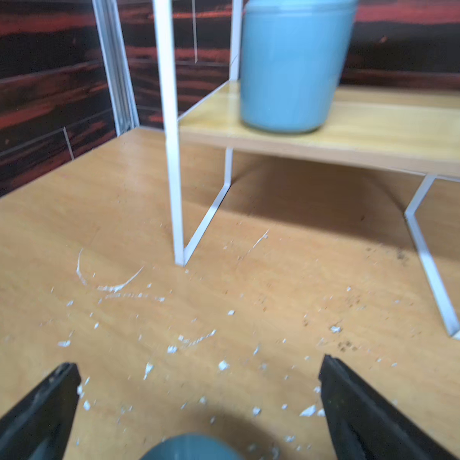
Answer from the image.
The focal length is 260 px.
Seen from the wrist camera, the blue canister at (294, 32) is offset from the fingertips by 2.5 inches right.
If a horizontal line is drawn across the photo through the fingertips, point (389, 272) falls above it.
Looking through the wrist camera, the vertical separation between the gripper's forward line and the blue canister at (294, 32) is 4.7 inches up.
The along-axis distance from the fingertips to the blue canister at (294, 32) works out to 5.4 inches.
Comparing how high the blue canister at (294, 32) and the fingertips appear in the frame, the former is higher.
